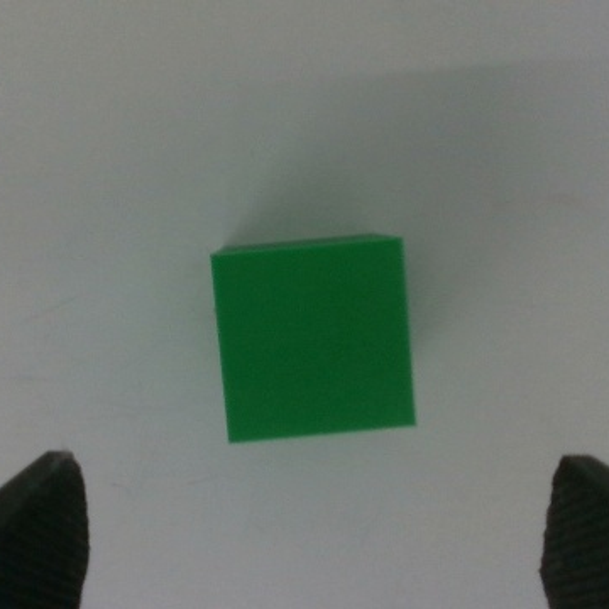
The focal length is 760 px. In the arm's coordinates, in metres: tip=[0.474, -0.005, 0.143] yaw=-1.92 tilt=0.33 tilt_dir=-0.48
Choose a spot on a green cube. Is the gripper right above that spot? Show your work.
Green cube: at (313, 340)
Where the gripper would land: (285, 426)
Error right in the image ≈ 0.008 m
Error up in the image ≈ 0.022 m
Image right, in the arm's axes = (cos(yaw), sin(yaw)) = (cos(-1.92), sin(-1.92)) = (-0.342, -0.940)
Image up, in the arm's axes = (-sin(yaw), cos(yaw)) = (0.940, -0.342)
Move = error right * image right + error up * image up = 0.008 * (-0.342, -0.940) + 0.022 * (0.940, -0.342) = (0.018, -0.015) m
Goal = tip + move = (0.474, -0.005) + (0.018, -0.015) = (0.492, -0.020) m
Distance to move = sqrt(0.018^2 + (-0.015)^2) = 0.023 m
Lined up (within 0.02 m)? 0.023 >= 0.02, so no
